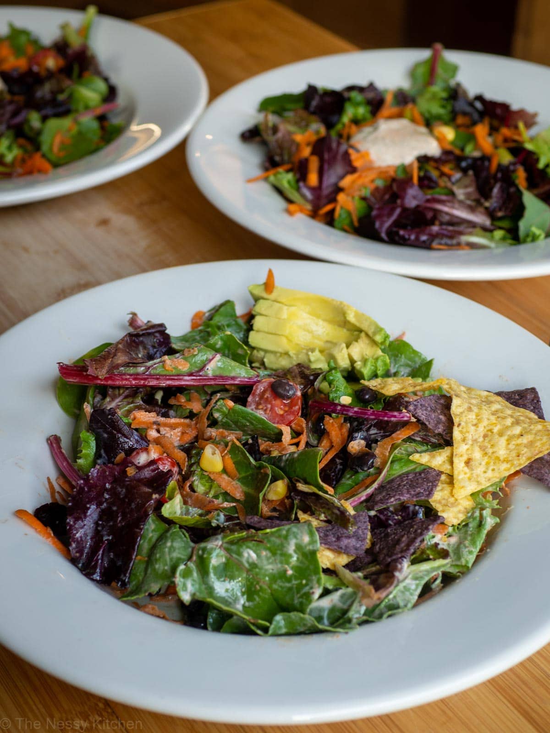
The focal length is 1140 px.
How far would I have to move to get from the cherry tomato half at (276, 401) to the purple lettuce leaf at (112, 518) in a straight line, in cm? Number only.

10.8

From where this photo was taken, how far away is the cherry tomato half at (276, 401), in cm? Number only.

58.6

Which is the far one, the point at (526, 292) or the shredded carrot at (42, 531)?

point at (526, 292)

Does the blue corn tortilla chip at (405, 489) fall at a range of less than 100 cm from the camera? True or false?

true

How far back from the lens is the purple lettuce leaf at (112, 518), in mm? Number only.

530

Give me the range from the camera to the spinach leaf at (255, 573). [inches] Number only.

19.6

